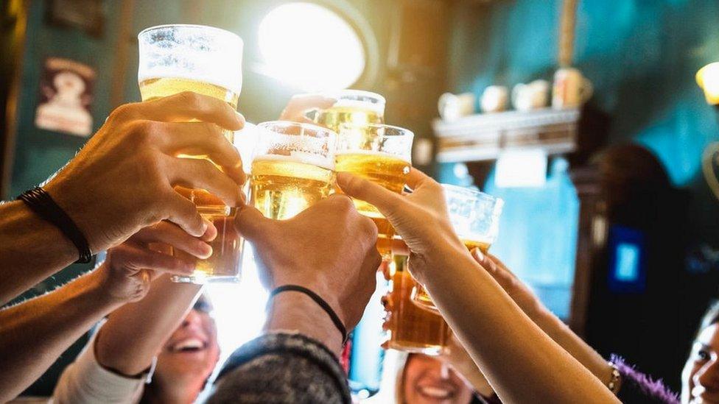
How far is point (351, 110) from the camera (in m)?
1.426
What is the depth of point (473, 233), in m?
1.419
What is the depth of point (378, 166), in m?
1.219
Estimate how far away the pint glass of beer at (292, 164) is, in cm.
111.0
